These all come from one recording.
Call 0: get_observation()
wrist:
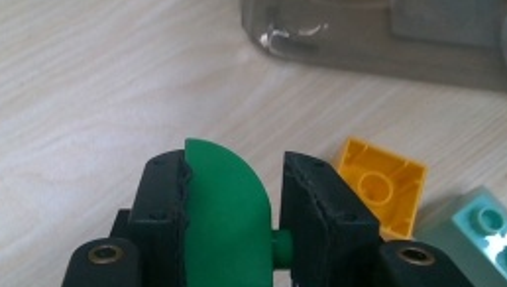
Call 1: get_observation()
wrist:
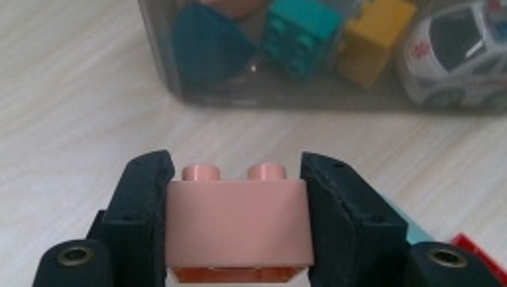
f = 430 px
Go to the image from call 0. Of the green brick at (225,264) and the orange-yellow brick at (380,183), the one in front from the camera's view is the green brick.
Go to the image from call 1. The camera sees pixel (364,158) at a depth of 21.7 cm.
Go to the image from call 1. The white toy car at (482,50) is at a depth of 20.6 cm.
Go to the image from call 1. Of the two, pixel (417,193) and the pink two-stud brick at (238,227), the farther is pixel (417,193).
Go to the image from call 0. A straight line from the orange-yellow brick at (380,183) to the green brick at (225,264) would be 9.8 cm long.
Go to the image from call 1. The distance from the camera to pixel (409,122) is 23.1 cm.
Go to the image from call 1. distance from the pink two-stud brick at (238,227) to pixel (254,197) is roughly 0.9 cm
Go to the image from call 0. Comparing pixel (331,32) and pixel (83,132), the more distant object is pixel (331,32).
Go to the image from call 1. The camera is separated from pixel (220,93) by 21.4 cm.
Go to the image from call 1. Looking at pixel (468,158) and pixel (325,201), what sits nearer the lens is pixel (325,201).
